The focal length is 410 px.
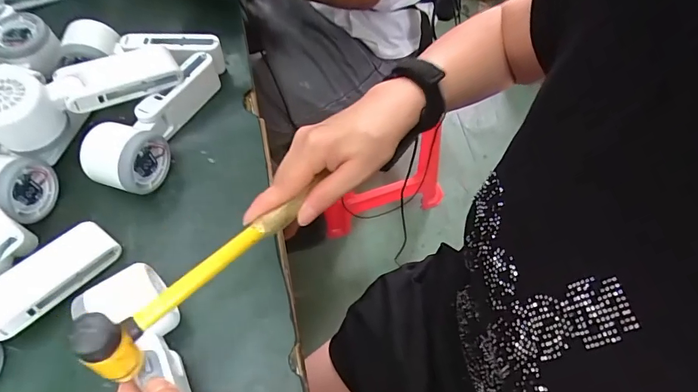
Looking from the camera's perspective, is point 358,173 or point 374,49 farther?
point 374,49

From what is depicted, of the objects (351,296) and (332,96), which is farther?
(351,296)

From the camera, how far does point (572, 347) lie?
0.206m

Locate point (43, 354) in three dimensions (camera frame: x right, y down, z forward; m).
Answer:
(-0.240, 0.125, 0.328)

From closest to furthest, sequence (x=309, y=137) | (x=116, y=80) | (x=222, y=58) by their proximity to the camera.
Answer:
(x=309, y=137), (x=116, y=80), (x=222, y=58)

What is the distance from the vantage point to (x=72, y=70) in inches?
14.81

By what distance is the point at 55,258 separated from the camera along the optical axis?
345mm

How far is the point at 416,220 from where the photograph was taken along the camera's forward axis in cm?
116.6

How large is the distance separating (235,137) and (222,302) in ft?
0.562

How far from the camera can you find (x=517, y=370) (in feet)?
0.751

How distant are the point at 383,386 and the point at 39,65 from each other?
1.750 feet

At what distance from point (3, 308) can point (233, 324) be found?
17.4cm

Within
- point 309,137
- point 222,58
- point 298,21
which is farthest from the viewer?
point 298,21

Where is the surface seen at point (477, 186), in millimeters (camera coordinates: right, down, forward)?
(410, -30, 1313)

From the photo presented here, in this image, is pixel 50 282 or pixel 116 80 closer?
pixel 50 282

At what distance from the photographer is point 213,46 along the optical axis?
1.465 ft

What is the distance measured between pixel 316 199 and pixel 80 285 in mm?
216

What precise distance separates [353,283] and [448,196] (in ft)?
1.248

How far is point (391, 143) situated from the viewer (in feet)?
1.068

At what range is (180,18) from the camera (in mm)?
607

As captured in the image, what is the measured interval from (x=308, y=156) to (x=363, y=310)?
30.3 centimetres

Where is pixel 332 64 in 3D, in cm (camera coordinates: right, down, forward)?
(-2.6, -21.9, 68.1)

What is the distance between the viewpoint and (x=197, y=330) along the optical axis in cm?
33.7
